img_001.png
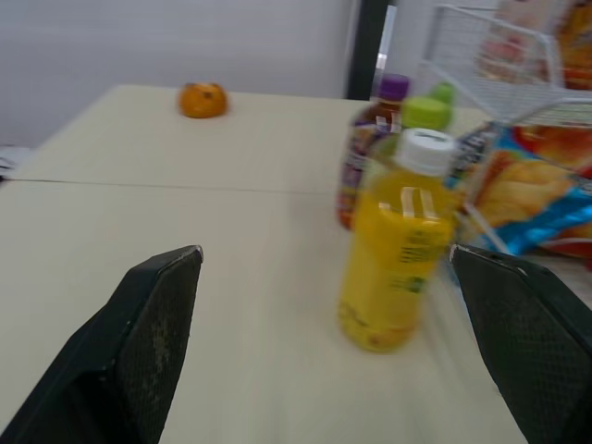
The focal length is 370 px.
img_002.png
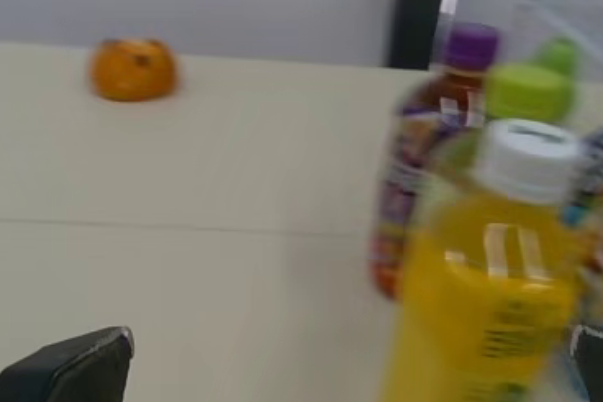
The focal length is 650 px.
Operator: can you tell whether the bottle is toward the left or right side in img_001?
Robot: right
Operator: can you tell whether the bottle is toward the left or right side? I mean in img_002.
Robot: right
